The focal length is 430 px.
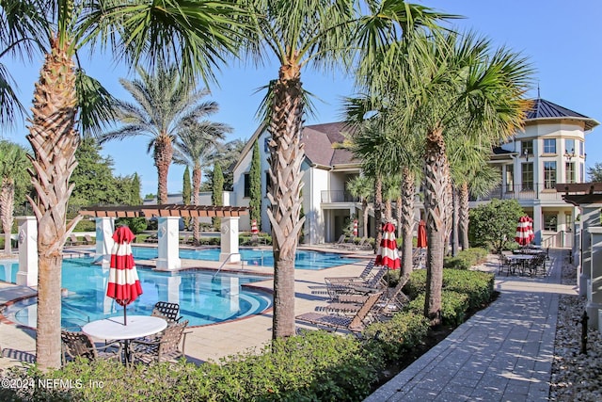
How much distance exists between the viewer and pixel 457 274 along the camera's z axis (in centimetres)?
1220

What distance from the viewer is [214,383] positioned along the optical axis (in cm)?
434

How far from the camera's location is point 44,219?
4887 mm

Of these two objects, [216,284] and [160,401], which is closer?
[160,401]

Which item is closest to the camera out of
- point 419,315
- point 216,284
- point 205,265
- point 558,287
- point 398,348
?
point 398,348

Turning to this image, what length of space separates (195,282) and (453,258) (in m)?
10.4

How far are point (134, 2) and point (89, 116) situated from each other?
2.50 meters

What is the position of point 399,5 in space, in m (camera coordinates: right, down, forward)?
(1.25, -2.49, 5.42)

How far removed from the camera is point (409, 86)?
6.34 meters

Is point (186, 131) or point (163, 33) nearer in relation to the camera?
point (163, 33)

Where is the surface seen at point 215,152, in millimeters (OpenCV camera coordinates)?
(-6667, -3757, 33406)

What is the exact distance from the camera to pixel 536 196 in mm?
30891

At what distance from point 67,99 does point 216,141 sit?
25384 millimetres

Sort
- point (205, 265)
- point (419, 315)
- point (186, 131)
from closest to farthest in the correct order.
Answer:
point (419, 315)
point (205, 265)
point (186, 131)

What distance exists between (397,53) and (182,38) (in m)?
2.78

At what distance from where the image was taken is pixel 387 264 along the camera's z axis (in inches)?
421

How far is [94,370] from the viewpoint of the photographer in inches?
177

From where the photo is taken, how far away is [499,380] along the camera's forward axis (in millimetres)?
5781

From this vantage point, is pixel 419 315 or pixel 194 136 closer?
pixel 419 315

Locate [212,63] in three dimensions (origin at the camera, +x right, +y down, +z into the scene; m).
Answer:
(-1.09, -1.68, 5.21)

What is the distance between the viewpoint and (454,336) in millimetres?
7887

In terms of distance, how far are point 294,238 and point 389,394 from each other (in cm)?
229

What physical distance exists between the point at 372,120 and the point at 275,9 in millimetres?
6057
